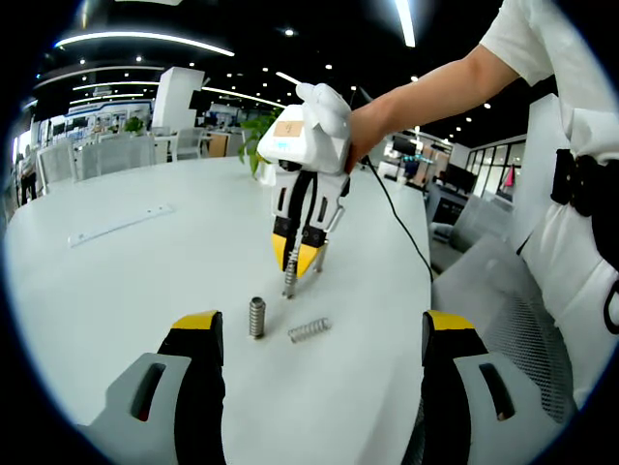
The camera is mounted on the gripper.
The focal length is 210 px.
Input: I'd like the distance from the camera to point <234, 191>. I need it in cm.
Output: That's 60.5cm.
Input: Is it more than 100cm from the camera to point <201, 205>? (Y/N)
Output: N
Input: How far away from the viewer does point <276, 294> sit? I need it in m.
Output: Point <276, 294> sits about 0.267m away.
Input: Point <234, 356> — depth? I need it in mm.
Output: The camera is 167mm from point <234, 356>.
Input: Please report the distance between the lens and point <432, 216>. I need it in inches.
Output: It's about 96.4in away.
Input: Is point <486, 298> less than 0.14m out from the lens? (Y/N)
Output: N
